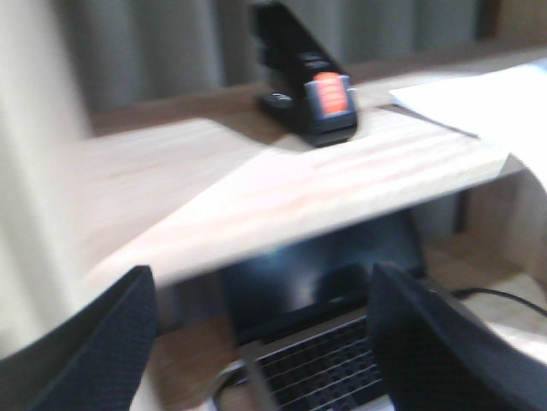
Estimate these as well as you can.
(1) depth from camera for the spot at x=202, y=128
(in centimetres) Round it.
Solution: 37
(2) How far back from the lens is the spot at x=243, y=283? (in centimetres) Round it.
Solution: 55
(3) In terms of distance to the camera, which is greater: the spot at x=155, y=164 or the spot at x=186, y=379?
Solution: spot at x=186, y=379
(4) Camera-to-spot at x=287, y=316 range? (in centimetres) Round it.
Solution: 57
(5) Please tell me the depth of the spot at x=463, y=294 as seen from the camera. (in centimetres) Round it.
Solution: 62
(6) does the camera sit more than 14 cm from the spot at x=64, y=397
(yes/no)
Solution: No
(7) Between the spot at x=463, y=294 and the spot at x=287, y=316, how far is it? (in centimetres) Round it.
Solution: 26
